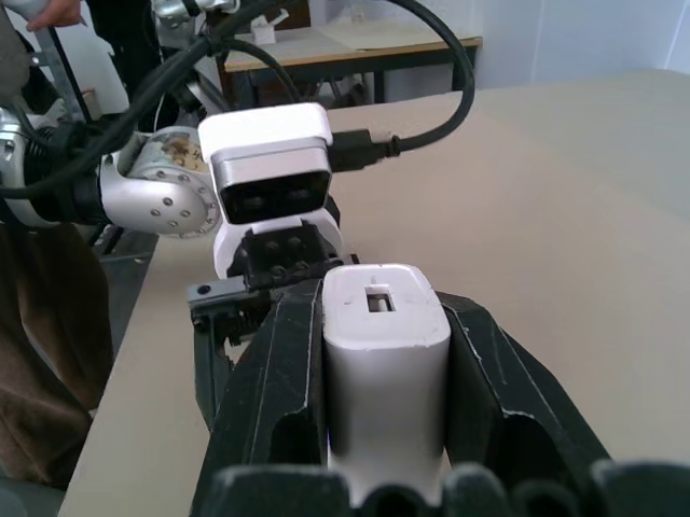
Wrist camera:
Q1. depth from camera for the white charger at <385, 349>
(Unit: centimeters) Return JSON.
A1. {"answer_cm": 6.8}

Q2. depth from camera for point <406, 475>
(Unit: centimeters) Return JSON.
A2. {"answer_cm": 8.2}

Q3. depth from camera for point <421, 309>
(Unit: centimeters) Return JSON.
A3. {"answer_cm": 7.8}

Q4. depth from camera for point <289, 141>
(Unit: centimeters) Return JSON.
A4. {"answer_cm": 15.5}

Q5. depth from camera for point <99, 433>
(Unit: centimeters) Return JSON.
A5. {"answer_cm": 21.0}

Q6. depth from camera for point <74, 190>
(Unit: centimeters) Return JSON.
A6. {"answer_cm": 27.7}

